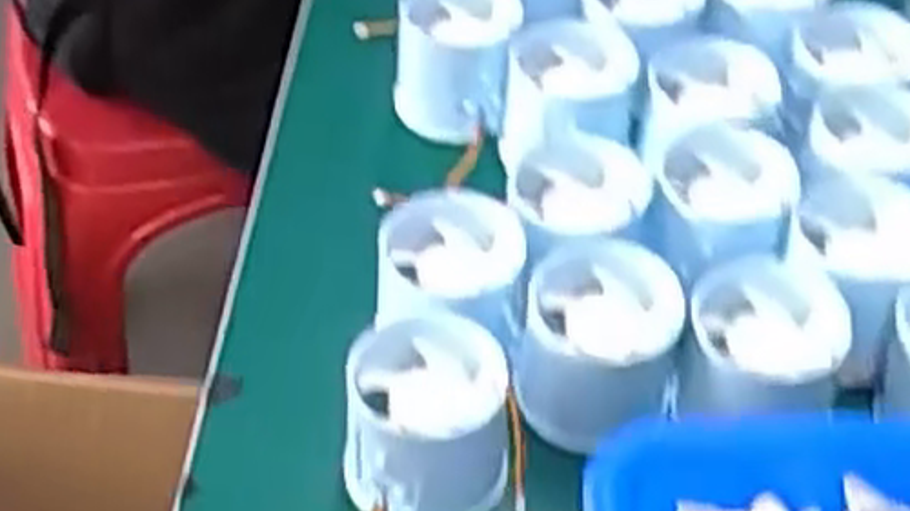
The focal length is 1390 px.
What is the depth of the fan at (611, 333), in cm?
47.8
